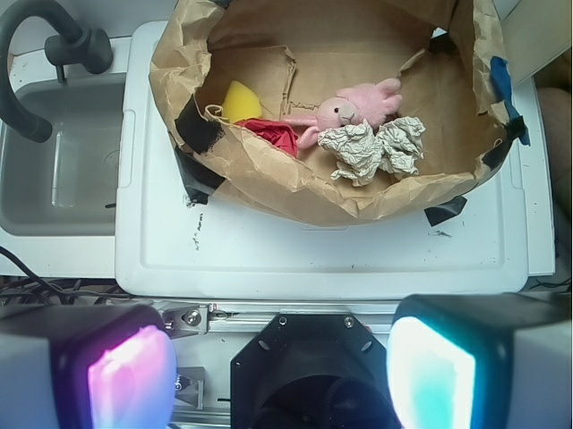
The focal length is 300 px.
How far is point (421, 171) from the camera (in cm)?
29.0
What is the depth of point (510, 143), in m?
0.168
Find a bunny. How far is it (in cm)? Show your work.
Position in the image: (369, 102)
Edges: (298, 125), (401, 97)
Size in the image = sqrt((401 - 298)^2 + (125 - 97)^2) = 107 px
Actual size ≈ 9.7 cm
Depth = focal length * actual size / size in the image = 300 * 9.7 / 107 = 27.2 cm
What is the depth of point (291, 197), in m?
0.179
